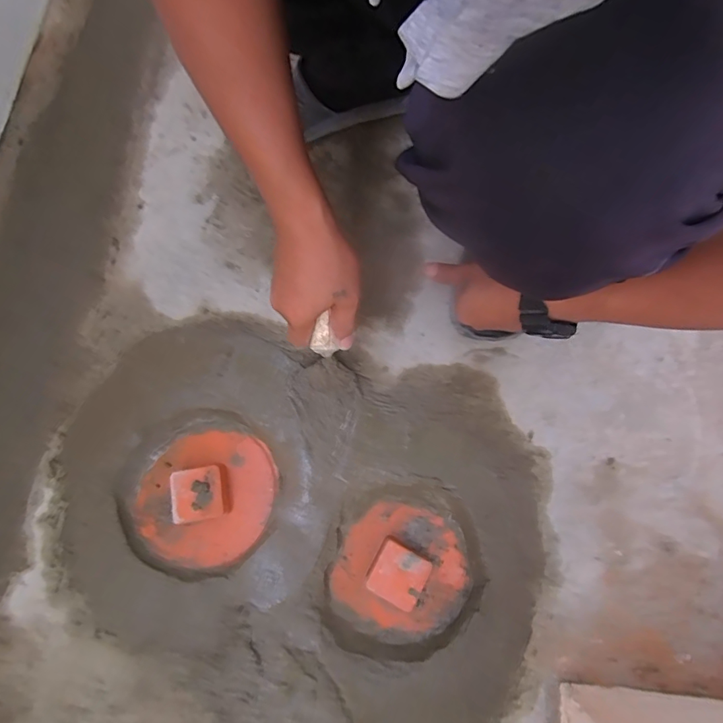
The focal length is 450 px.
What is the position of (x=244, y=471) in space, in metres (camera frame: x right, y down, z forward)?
(-0.138, 0.130, 0.527)

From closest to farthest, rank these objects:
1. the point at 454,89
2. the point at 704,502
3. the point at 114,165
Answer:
the point at 454,89
the point at 704,502
the point at 114,165

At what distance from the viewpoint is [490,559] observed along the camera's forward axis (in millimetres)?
494

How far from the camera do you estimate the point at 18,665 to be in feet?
1.55

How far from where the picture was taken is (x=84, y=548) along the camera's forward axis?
499 millimetres

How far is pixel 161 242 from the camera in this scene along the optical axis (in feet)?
1.93

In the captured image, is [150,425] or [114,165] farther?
[114,165]

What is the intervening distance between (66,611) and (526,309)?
57.8 cm

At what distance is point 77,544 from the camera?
0.50 m

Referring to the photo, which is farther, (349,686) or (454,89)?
(349,686)

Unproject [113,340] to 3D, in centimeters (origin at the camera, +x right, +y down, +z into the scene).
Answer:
(-30.8, -2.6, 55.3)

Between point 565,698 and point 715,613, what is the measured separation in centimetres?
19.5

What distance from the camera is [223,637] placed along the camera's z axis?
1.564 ft

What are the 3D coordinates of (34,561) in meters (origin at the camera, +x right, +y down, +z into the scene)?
(-0.361, 0.220, 0.494)

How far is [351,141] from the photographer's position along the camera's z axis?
2.022 feet

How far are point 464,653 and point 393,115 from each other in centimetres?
67.6

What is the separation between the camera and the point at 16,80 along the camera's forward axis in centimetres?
63.1

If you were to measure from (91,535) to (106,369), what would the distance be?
190 mm

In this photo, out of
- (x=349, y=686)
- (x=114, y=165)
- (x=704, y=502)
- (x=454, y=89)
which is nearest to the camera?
(x=454, y=89)

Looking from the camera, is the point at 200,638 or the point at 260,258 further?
the point at 260,258

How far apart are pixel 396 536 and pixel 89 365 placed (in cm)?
42.4

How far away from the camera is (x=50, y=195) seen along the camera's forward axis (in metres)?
0.61

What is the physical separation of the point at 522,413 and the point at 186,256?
1.526 feet
